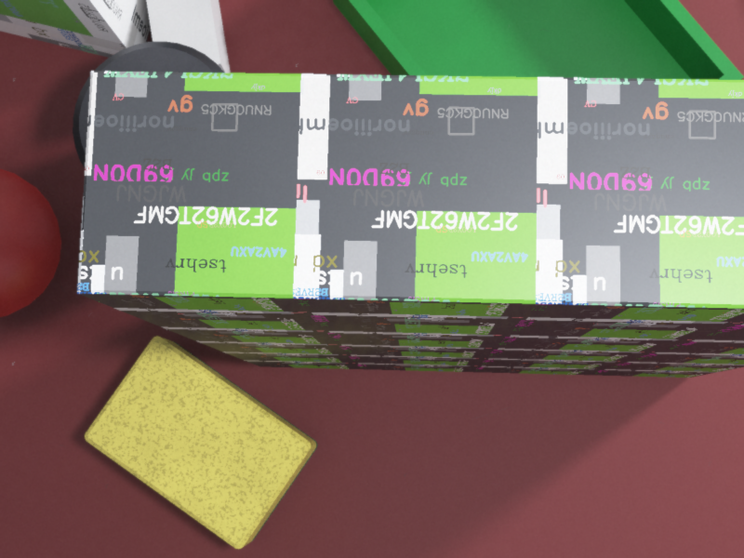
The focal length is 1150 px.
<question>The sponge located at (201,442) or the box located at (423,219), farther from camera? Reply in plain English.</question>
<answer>The sponge, I'd say.</answer>
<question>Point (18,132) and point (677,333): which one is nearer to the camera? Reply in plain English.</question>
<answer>The nearer one is point (677,333).</answer>
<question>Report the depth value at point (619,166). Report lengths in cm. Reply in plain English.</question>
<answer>The depth is 27.2 centimeters.</answer>
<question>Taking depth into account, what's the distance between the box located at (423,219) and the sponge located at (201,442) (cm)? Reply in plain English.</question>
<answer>About 30.4 centimeters.</answer>
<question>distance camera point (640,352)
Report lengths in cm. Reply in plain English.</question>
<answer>41.7 centimeters.</answer>
